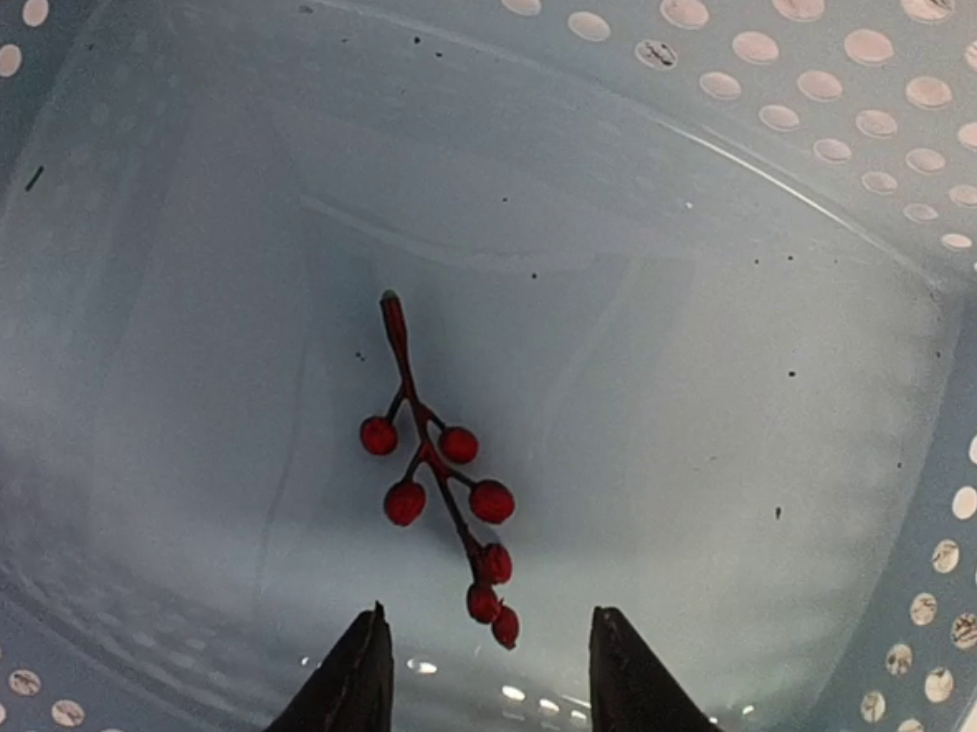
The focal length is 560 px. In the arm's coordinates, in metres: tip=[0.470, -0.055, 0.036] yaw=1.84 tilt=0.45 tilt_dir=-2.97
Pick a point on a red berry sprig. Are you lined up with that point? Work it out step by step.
Red berry sprig: pixel (491, 501)
Going straight down, the gripper lands at: (489, 625)
Gap right in the image ≈ 0.001 m
Gap up in the image ≈ 0.024 m
Image right, in the arm's axes = (cos(yaw), sin(yaw)) = (cos(1.84), sin(1.84)) = (-0.266, 0.964)
Image up, in the arm's axes = (-sin(yaw), cos(yaw)) = (-0.964, -0.266)
Move = gap right × image right + gap up × image up = 0.001 × (-0.266, 0.964) + 0.024 × (-0.964, -0.266) = (-0.023, -0.005) m
New position = tip + move = (0.470, -0.055) + (-0.023, -0.005) = (0.447, -0.060) m
Length of the move = √((-0.023)² + (-0.005)²) = 0.024 m
Lined up (within 0.02 m)? 0.024 ≥ 0.02, so no
